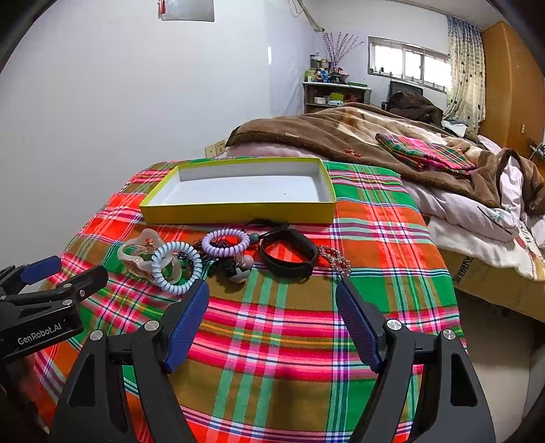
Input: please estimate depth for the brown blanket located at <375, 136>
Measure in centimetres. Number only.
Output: 68.9
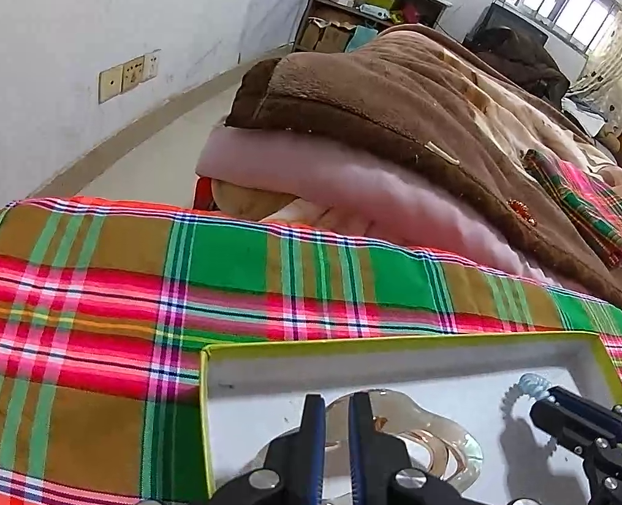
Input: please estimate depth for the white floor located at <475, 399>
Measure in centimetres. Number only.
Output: 18.9
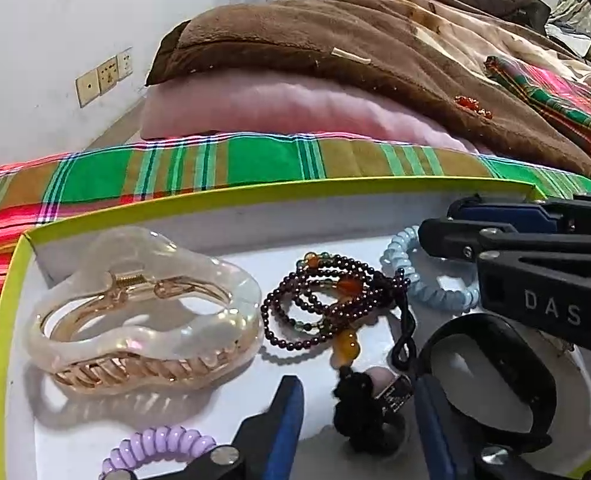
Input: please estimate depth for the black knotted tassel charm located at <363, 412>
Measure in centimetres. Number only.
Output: 10.5
